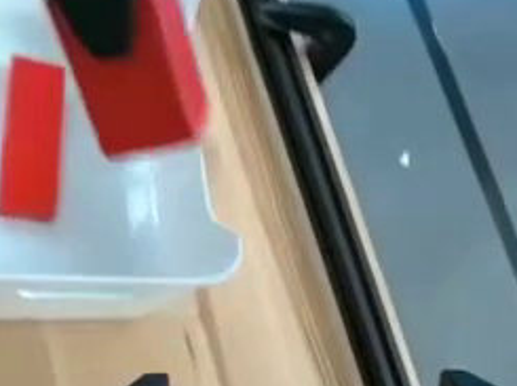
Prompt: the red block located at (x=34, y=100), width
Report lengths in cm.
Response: 2.9 centimeters

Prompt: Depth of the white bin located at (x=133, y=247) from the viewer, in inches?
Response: 15.2 inches

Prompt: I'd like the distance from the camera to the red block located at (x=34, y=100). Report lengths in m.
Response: 0.368 meters

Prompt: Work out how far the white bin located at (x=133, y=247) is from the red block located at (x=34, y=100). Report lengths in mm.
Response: 96 millimeters

